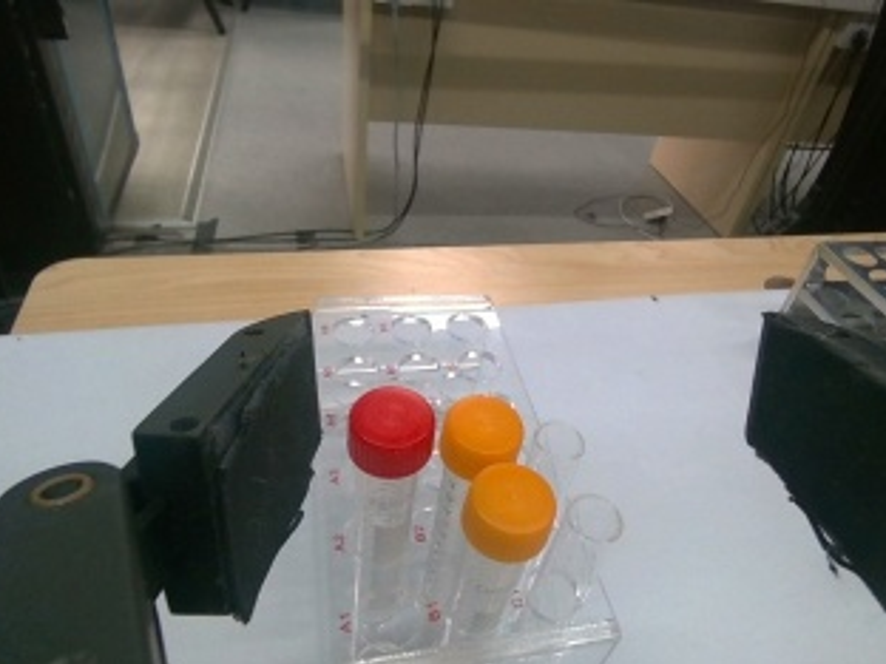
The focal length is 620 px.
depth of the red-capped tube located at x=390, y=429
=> 14.6 centimetres, roughly.
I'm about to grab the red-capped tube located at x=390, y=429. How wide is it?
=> About 2.0 centimetres, judging by the image.
